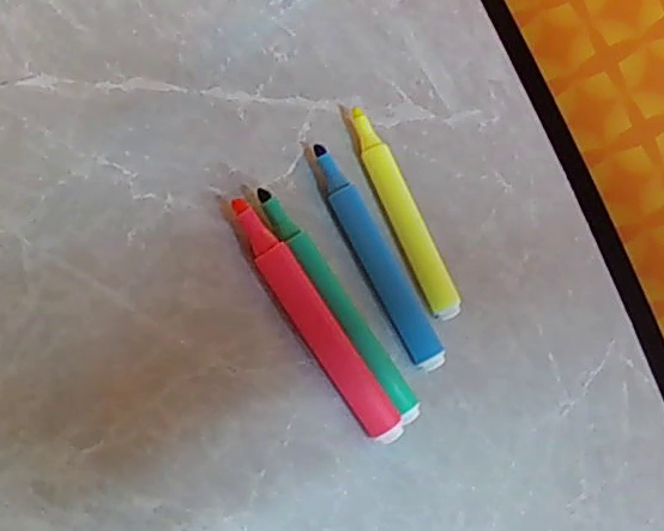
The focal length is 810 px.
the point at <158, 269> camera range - 30 centimetres.
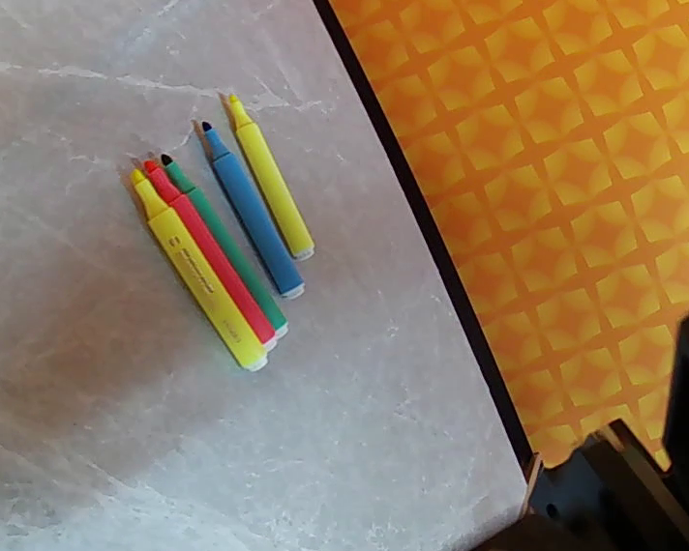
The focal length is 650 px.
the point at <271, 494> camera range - 33 centimetres.
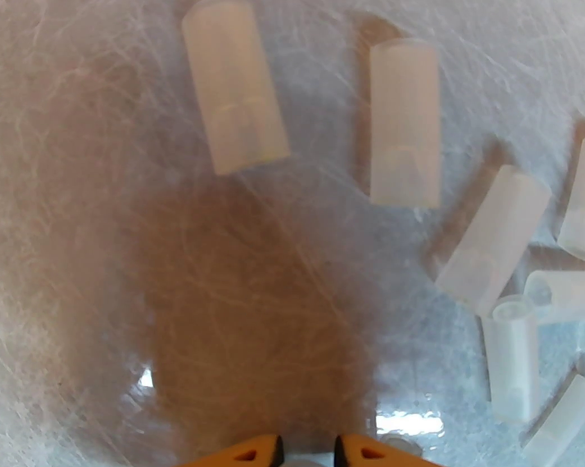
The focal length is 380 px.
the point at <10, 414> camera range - 8 centimetres.
